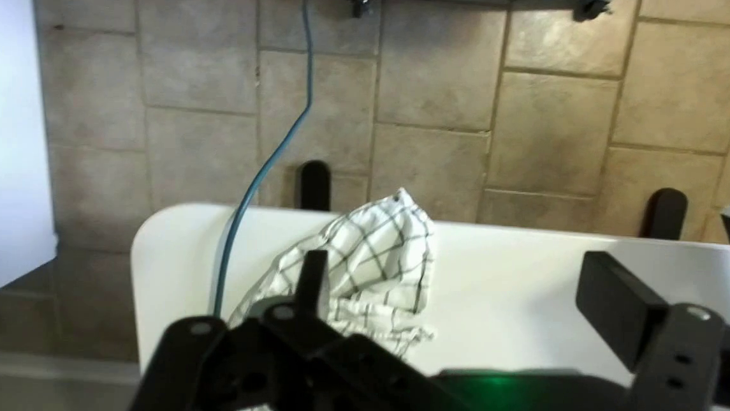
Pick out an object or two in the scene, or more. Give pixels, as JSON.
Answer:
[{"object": "cord", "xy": [273, 157]}]

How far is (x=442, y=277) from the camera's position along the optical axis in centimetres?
56.1

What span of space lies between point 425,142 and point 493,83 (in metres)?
0.229

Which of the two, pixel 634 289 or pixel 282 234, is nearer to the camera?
pixel 634 289

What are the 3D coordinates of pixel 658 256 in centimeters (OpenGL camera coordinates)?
(34.4, -6.0, -54.9)

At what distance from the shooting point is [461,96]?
4.024 feet

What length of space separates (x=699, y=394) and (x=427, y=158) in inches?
47.62

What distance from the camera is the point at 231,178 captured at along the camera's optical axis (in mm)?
1316

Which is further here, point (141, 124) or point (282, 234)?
point (141, 124)

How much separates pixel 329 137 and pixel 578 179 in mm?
687

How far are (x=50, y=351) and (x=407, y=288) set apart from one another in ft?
4.788

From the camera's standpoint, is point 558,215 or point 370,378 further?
point 558,215

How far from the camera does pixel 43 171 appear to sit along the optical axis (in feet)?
4.217

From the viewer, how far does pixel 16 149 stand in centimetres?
117.5

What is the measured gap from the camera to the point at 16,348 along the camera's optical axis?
4.896 ft

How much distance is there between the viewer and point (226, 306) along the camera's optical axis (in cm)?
58.0

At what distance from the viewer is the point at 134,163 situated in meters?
1.314

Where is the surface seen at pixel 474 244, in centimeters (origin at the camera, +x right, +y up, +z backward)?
(12.8, -4.6, -55.0)
